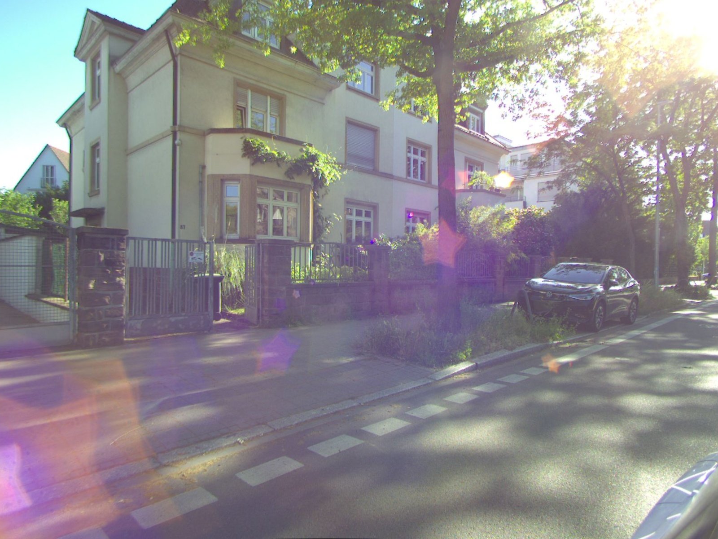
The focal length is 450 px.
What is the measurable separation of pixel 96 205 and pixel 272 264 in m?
10.7

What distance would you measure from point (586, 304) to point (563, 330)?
2.76 ft

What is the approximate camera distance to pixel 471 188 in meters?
23.4

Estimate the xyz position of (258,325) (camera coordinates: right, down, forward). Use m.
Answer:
(-2.07, 1.11, 9.03)

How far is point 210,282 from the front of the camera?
832 cm

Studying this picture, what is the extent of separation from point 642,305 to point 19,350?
16883mm

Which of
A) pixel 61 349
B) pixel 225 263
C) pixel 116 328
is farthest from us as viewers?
pixel 225 263

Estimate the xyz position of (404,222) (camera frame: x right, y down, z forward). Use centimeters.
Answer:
(208, -208, 2068)

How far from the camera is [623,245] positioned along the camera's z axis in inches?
1135

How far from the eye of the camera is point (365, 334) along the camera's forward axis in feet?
26.6

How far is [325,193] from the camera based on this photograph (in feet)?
55.9

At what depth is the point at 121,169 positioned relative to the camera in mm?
15509

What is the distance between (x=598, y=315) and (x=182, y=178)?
11576mm

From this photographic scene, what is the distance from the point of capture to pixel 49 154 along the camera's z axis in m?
50.5

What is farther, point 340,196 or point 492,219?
point 492,219

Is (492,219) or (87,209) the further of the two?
(492,219)

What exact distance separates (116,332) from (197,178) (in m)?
7.27

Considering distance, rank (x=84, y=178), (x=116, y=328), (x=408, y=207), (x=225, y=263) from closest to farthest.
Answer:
1. (x=116, y=328)
2. (x=225, y=263)
3. (x=84, y=178)
4. (x=408, y=207)

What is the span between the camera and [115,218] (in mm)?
15368

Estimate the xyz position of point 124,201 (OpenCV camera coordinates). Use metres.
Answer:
(-8.52, -2.40, 15.61)

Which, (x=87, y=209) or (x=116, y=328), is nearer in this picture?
(x=116, y=328)

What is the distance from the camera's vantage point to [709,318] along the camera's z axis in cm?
1382

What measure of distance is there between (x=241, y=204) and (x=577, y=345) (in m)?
9.35
